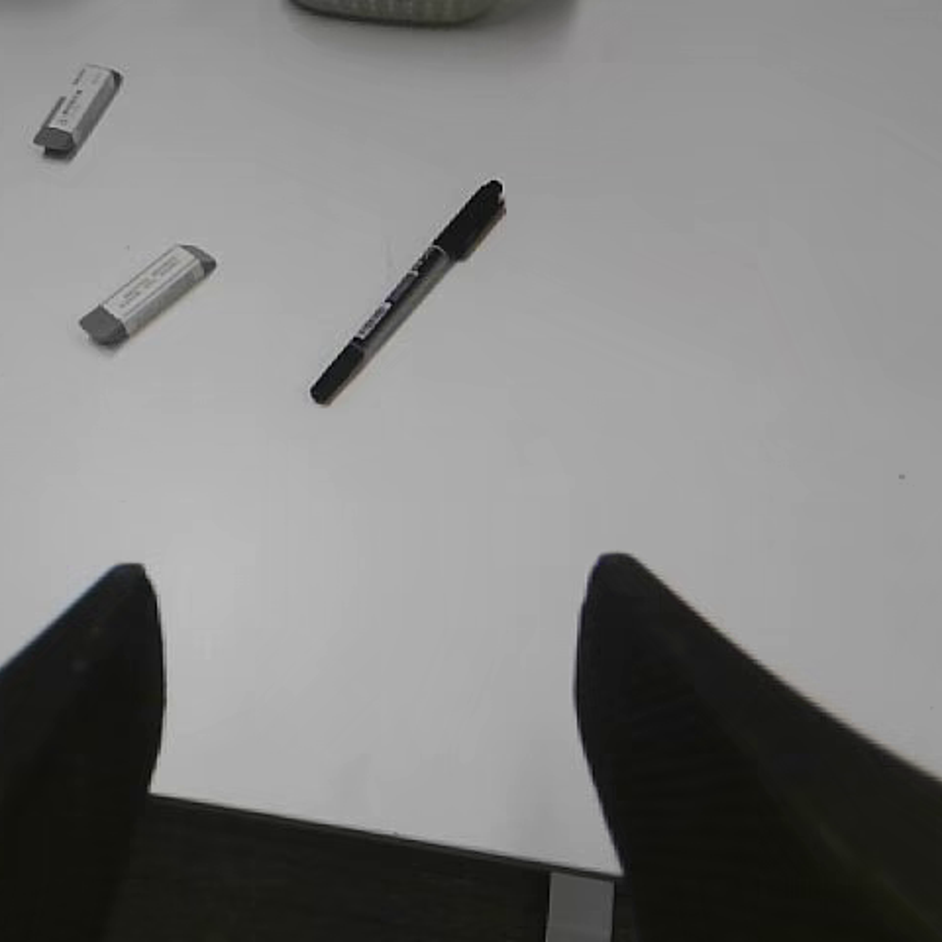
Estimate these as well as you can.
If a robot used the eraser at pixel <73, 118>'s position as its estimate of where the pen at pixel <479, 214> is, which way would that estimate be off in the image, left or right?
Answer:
left
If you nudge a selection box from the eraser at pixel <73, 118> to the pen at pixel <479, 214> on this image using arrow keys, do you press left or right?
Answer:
right
